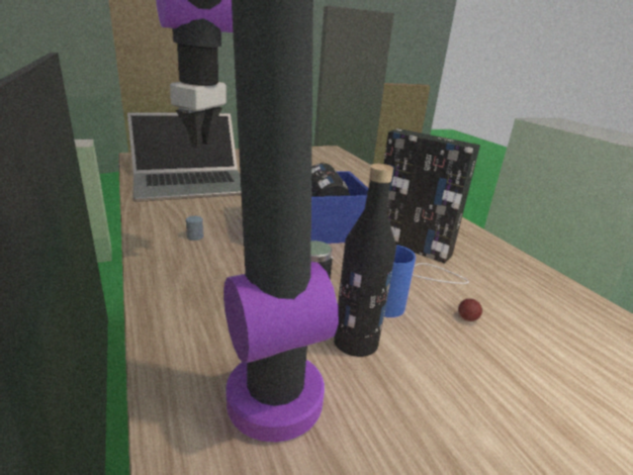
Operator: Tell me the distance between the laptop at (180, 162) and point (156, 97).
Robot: Straight line: 76.2cm.
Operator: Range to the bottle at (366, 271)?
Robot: 58.2cm from the camera.
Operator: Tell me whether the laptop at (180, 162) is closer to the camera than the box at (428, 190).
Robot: nope
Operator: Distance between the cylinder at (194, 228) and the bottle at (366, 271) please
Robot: About 51.4cm, straight-line.
